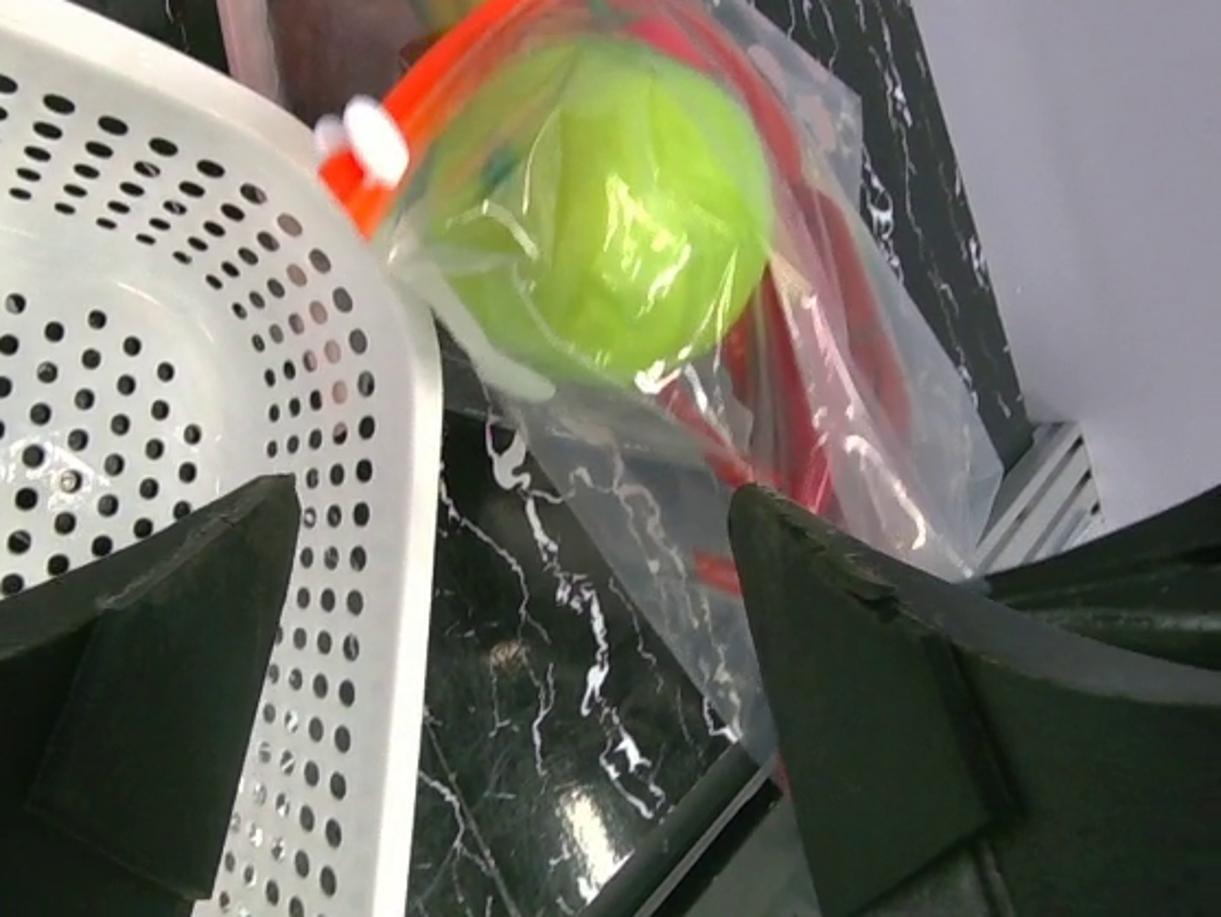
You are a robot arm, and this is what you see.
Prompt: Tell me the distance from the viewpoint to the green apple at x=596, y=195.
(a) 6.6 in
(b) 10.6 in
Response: (a) 6.6 in

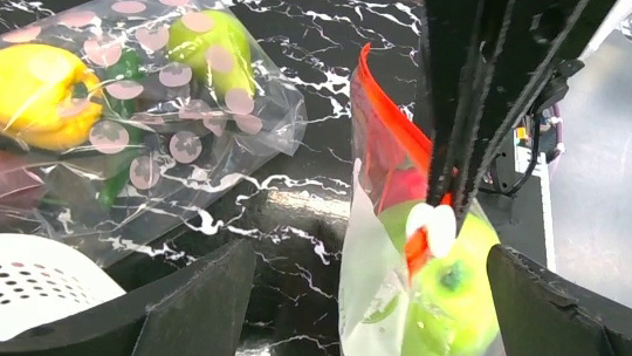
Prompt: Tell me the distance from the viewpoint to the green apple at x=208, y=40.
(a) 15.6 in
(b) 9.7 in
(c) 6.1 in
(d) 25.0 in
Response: (a) 15.6 in

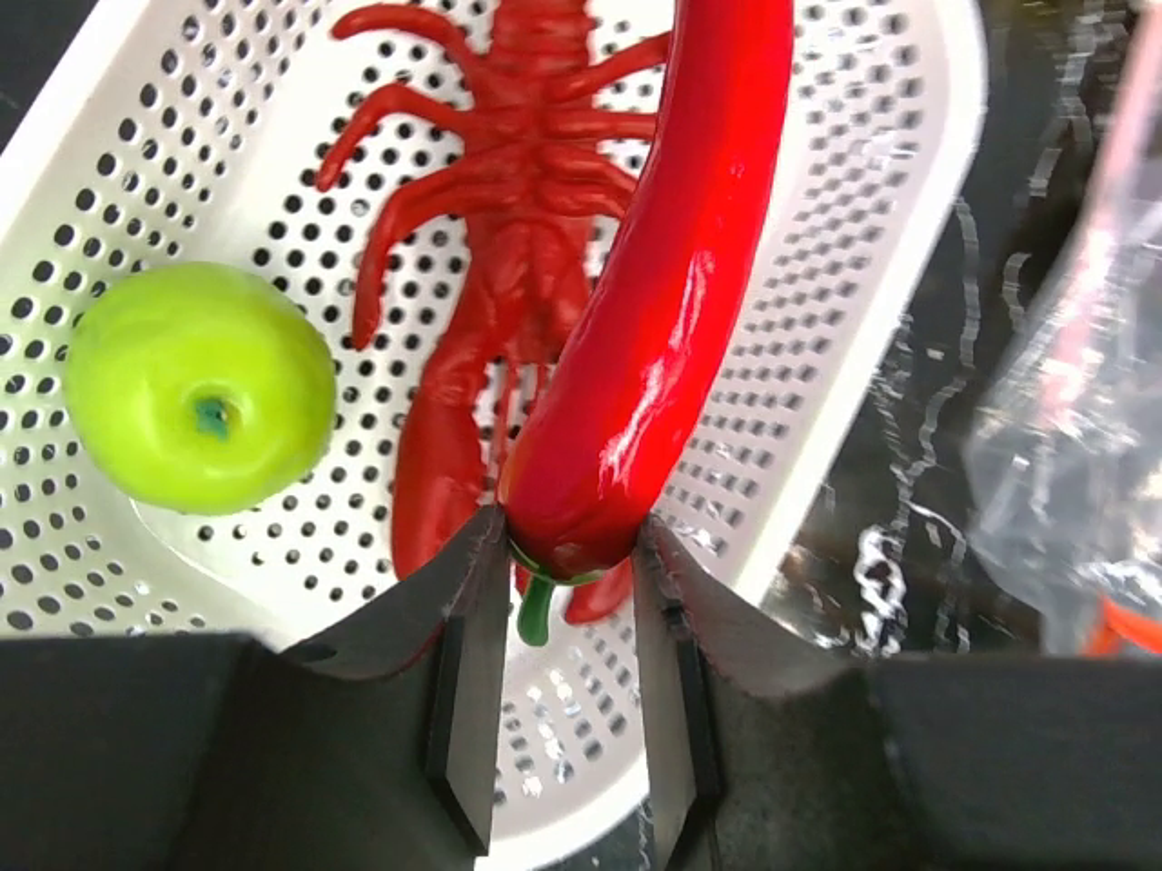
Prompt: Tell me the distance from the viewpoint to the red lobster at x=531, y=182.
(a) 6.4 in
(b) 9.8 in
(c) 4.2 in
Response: (b) 9.8 in

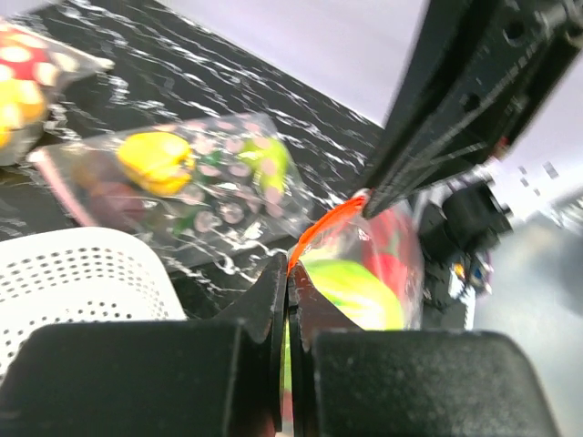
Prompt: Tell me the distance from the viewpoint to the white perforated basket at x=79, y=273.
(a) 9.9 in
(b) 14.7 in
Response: (b) 14.7 in

